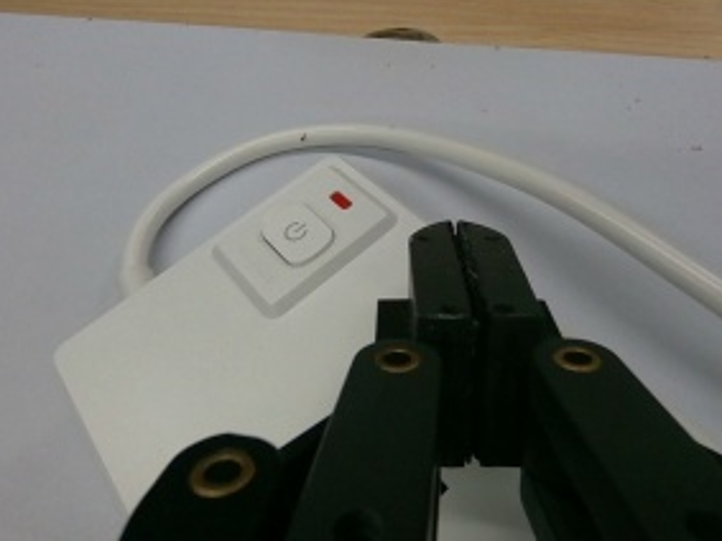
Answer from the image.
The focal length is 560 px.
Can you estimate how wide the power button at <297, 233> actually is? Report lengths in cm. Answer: That'd be about 1.2 centimeters.
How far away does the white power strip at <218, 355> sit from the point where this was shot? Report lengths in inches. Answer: Depth: 4.7 inches.
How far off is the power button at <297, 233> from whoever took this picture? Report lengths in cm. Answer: 13.3 centimeters from the camera.
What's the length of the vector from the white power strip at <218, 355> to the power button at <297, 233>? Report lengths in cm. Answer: It comes to 3.3 centimeters.
